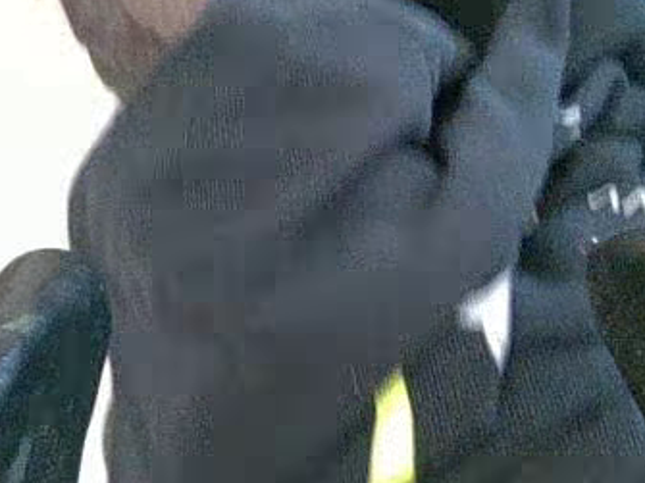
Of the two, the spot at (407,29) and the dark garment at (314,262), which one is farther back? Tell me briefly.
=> My answer is the spot at (407,29).
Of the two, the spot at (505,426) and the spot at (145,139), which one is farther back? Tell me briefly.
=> My answer is the spot at (145,139).
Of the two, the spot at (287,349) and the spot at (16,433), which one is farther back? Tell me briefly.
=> My answer is the spot at (287,349).
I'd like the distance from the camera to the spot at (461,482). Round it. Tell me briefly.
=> 15 cm or so.
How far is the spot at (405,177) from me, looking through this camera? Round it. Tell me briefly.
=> It's roughly 16 cm from the lens.
